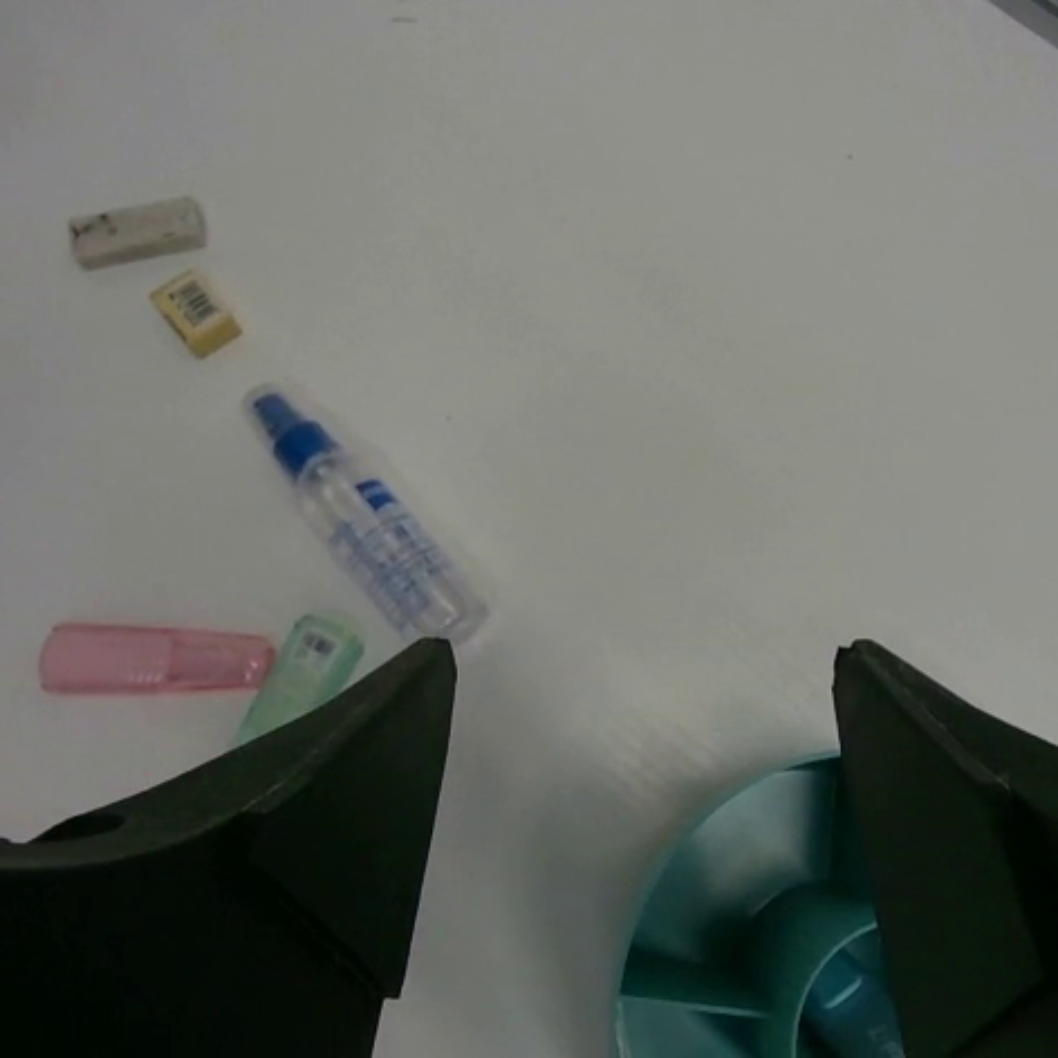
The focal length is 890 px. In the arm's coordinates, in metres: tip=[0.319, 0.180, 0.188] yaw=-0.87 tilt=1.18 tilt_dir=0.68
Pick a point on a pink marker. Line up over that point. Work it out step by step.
Pink marker: at (84, 655)
Going straight down, the gripper lands at: (623, 756)
Error right in the picture ≈ -0.207 m
Error up in the picture ≈ 0.036 m
Picture right, in the arm's axes = (cos(yaw), sin(yaw)) = (cos(-0.87), sin(-0.87)) = (0.645, -0.764)
Picture up, in the arm's axes = (-sin(yaw), cos(yaw)) = (0.764, 0.645)
Move = error right · picture right + error up · picture up = -0.207 · (0.645, -0.764) + 0.036 · (0.764, 0.645) = (-0.106, 0.181) m
Target = tip + move = (0.319, 0.180) + (-0.106, 0.181) = (0.213, 0.361) m
Length of the move = √((-0.106)² + 0.181²) = 0.210 m
Lined up before moving (within 0.02 m)? 0.210 ≥ 0.02, so no
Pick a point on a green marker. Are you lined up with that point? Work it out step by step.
Green marker: at (321, 653)
Going straight down, the gripper lands at: (623, 756)
Error right in the picture ≈ -0.116 m
Error up in the picture ≈ 0.038 m
Picture right, in the arm's axes = (cos(yaw), sin(yaw)) = (cos(-0.87), sin(-0.87)) = (0.645, -0.764)
Picture up, in the arm's axes = (-sin(yaw), cos(yaw)) = (0.764, 0.645)
Move = error right · picture right + error up · picture up = -0.116 · (0.645, -0.764) + 0.038 · (0.764, 0.645) = (-0.046, 0.113) m
Target = tip + move = (0.319, 0.180) + (-0.046, 0.113) = (0.273, 0.293) m
Length of the move = √((-0.046)² + 0.113²) = 0.122 m
Lined up (within 0.02 m)? 0.122 ≥ 0.02, so no
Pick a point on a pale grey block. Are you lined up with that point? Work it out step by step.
Pale grey block: at (166, 227)
Going straight down, the gripper lands at: (623, 756)
Error right in the picture ≈ -0.204 m
Error up in the picture ≈ 0.226 m
Picture right, in the arm's axes = (cos(yaw), sin(yaw)) = (cos(-0.87), sin(-0.87)) = (0.645, -0.764)
Picture up, in the arm's axes = (-sin(yaw), cos(yaw)) = (0.764, 0.645)
Move = error right · picture right + error up · picture up = -0.204 · (0.645, -0.764) + 0.226 · (0.764, 0.645) = (0.041, 0.302) m
Target = tip + move = (0.319, 0.180) + (0.041, 0.302) = (0.360, 0.482) m
Length of the move = √(0.041² + 0.302²) = 0.305 m
Lined up (within 0.02 m)? 0.305 ≥ 0.02, so no
